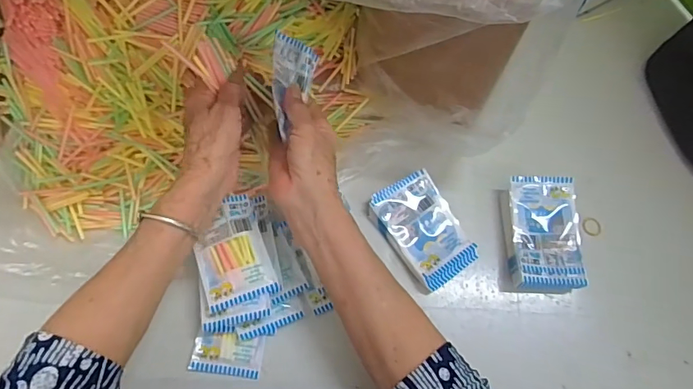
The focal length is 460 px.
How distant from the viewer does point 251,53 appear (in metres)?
0.517

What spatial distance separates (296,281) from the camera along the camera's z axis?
0.455 metres

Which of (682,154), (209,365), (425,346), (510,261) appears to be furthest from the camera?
(682,154)

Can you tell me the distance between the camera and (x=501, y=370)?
18.34 inches

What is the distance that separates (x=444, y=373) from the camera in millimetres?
353

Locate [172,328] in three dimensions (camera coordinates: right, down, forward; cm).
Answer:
(-17.3, 13.3, 45.7)

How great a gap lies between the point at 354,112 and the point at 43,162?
336 millimetres

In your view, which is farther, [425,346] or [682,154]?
[682,154]

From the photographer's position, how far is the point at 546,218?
48.3 centimetres

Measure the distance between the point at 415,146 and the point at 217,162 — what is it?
226mm

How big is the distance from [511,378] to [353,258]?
224 millimetres

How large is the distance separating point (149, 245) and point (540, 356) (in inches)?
15.16

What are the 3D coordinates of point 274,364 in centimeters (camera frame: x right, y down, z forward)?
(-6.9, 16.5, 44.5)

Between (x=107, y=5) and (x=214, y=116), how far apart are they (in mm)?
222

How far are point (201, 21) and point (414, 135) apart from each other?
26.1 cm

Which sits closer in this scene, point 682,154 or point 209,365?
point 209,365

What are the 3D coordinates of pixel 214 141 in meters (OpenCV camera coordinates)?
(-0.108, -0.043, 0.377)

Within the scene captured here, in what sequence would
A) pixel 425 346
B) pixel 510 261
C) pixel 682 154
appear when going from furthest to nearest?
pixel 682 154 > pixel 510 261 > pixel 425 346

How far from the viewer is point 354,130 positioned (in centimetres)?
52.3

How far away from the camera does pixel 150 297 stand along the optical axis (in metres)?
0.367

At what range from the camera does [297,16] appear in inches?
20.18

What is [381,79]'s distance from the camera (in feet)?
1.629
